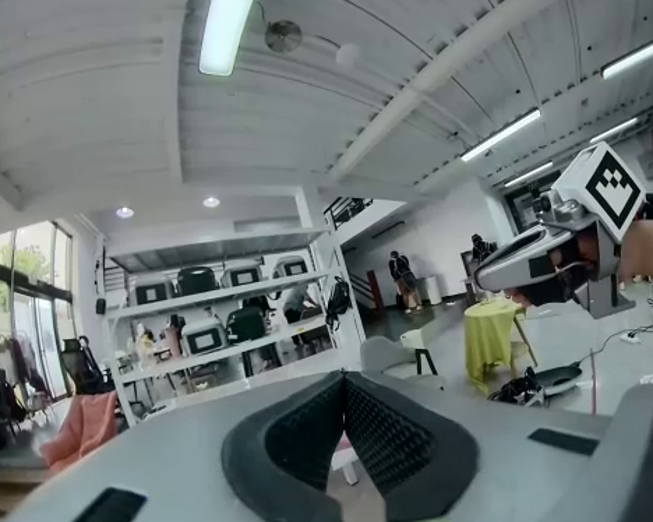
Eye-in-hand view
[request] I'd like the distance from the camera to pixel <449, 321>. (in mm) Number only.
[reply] 3519
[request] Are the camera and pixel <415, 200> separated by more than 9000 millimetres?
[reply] No
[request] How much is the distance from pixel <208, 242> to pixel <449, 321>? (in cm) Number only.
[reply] 402.6
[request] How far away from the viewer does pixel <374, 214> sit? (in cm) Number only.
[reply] 481.2
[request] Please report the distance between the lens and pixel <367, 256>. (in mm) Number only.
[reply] 6139
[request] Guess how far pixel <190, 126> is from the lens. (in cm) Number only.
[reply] 153.2
